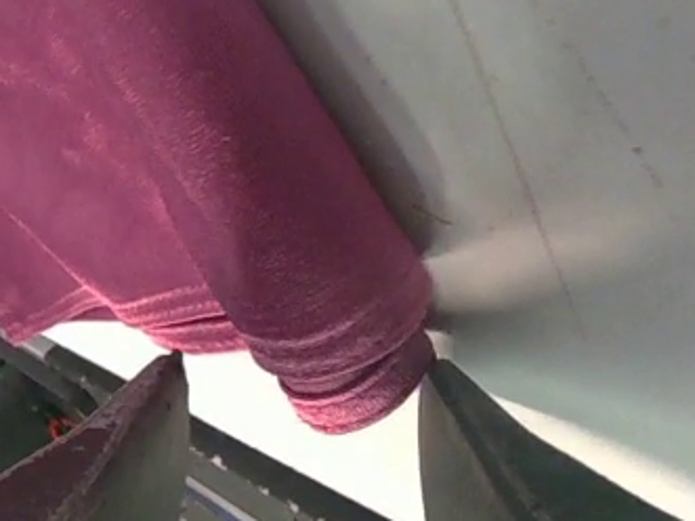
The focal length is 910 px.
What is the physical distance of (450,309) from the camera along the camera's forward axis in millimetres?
137

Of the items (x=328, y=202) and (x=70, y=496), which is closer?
(x=70, y=496)

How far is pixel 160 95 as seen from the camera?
0.113 meters

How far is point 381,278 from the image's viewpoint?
0.123 m

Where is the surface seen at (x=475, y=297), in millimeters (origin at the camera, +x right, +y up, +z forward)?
(18, -5, 129)

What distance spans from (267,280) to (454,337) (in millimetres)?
36

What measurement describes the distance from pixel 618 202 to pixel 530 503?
0.106 feet

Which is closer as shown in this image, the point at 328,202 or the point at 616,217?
the point at 616,217

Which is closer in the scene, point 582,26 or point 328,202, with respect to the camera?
point 582,26

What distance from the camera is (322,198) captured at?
11.8 centimetres

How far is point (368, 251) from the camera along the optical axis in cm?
12.2

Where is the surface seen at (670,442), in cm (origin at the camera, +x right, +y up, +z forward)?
(4.2, -2.4, 12.0)

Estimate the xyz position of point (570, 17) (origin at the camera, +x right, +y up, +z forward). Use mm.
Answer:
(20, 22, 83)

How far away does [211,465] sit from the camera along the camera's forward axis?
1.164 ft

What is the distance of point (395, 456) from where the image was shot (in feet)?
0.664

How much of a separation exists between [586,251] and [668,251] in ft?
0.037

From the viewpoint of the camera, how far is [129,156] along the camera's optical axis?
174mm

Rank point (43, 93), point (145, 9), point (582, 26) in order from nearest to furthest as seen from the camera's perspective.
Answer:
point (582, 26) → point (145, 9) → point (43, 93)

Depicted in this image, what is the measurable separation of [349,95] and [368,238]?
19 mm

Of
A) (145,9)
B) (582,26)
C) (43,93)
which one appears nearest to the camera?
(582,26)

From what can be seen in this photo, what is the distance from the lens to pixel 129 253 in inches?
7.65

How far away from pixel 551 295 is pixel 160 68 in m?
0.056

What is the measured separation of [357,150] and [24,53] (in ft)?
0.285
